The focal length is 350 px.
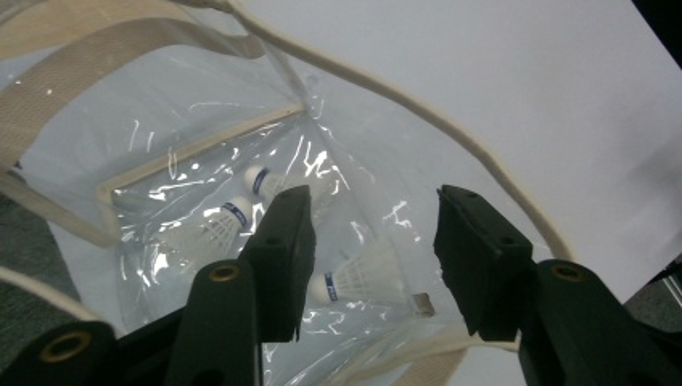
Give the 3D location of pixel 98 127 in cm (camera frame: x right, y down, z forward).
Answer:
(-21.9, -5.9, 31.2)

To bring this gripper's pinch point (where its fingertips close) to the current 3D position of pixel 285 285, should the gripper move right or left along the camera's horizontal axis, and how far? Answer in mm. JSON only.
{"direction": "left", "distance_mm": 22}

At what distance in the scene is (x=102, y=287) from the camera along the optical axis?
0.28 metres

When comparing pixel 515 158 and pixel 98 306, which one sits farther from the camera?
pixel 515 158

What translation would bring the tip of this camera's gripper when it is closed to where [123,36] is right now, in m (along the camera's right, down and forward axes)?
(-0.139, -0.101, 0.092)

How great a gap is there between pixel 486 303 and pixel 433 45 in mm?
413

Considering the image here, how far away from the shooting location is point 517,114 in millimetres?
430

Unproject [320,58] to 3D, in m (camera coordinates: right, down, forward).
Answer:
(-0.009, -0.061, 0.157)

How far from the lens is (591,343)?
0.05 meters

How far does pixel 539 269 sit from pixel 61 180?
359 mm

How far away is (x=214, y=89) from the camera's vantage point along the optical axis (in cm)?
34.5

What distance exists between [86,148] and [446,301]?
0.36 meters

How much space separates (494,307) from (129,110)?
35.2 centimetres

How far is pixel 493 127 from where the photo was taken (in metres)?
0.42

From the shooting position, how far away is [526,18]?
0.47 metres

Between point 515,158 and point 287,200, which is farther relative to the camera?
point 515,158

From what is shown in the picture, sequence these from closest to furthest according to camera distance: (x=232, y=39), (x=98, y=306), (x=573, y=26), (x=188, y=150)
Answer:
(x=232, y=39) → (x=98, y=306) → (x=188, y=150) → (x=573, y=26)

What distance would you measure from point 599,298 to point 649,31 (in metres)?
0.68

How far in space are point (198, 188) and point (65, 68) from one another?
0.469 feet

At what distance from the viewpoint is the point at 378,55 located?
403 mm

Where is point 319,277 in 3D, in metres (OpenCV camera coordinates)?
(-0.021, 0.079, 0.329)

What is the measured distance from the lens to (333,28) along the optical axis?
1.301 ft

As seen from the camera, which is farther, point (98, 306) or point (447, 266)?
point (98, 306)

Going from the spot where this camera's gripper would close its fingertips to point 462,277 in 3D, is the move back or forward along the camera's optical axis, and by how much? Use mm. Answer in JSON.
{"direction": "back", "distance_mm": 27}

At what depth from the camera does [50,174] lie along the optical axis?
294 mm

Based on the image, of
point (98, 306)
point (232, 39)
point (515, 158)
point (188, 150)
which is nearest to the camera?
point (232, 39)

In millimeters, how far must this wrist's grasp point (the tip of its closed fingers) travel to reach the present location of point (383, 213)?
246
